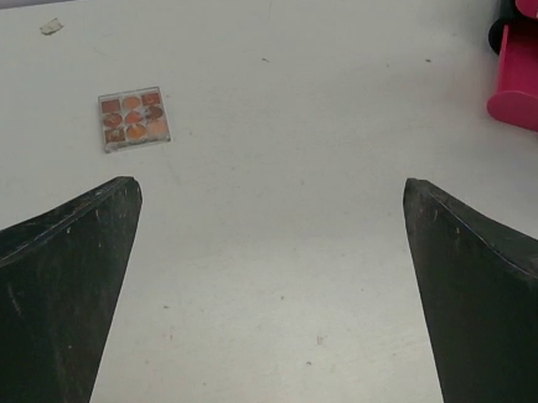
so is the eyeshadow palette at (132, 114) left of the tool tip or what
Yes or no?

Yes.

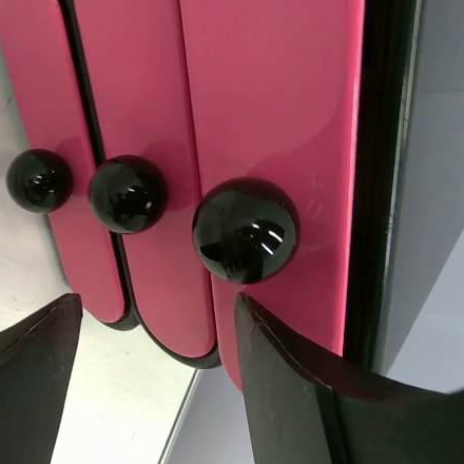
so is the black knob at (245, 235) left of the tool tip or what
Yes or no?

No.

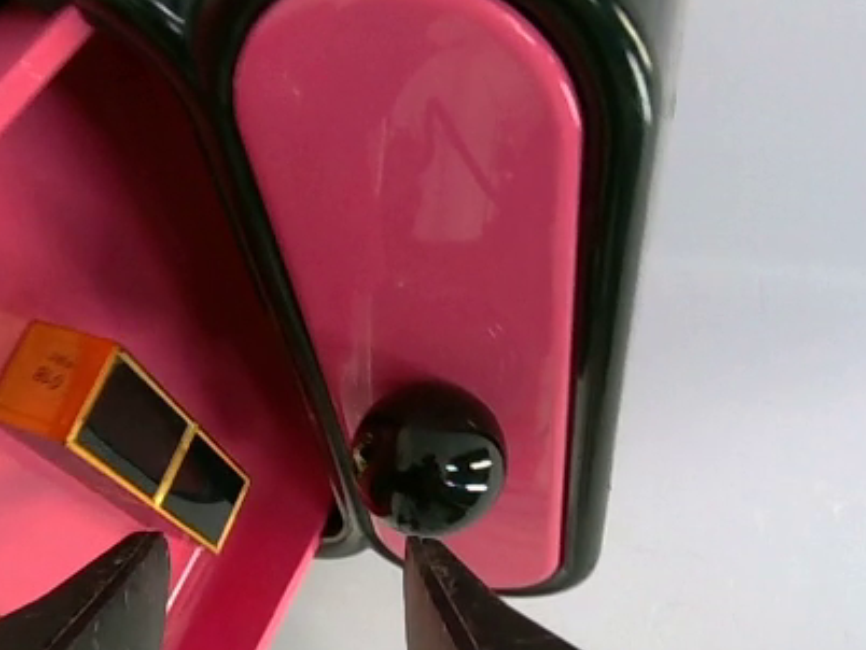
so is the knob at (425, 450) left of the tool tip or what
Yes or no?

No.

